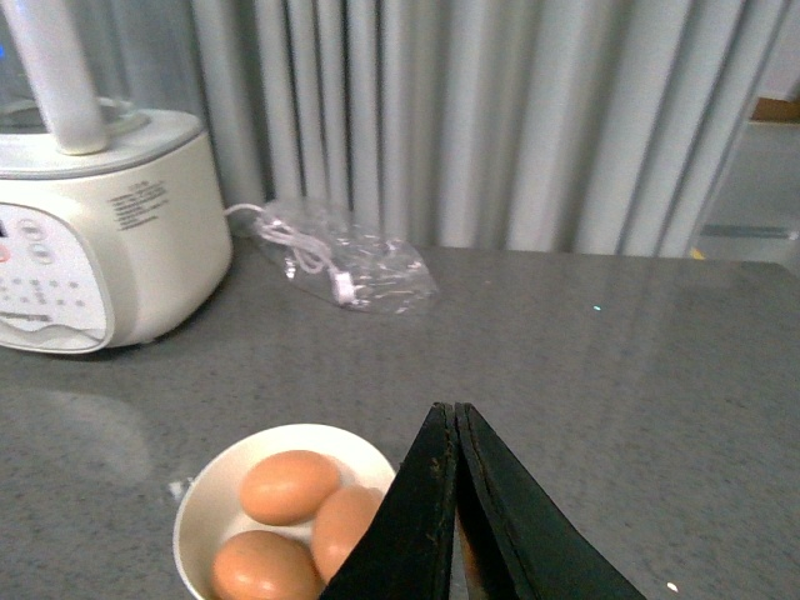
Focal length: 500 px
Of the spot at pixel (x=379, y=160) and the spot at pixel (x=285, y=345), the spot at pixel (x=379, y=160) is higher.
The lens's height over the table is 11.1 inches.
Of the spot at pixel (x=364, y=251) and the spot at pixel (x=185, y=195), the spot at pixel (x=185, y=195) is higher.
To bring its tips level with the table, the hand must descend 8.2 inches.
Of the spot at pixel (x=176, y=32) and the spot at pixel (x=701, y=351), the spot at pixel (x=701, y=351) is lower.
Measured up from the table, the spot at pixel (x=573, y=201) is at 2.2 inches.
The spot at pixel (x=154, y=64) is 8.6 inches above the table.
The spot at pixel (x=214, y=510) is 1.1 inches above the table.
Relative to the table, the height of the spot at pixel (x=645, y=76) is 8.3 inches.
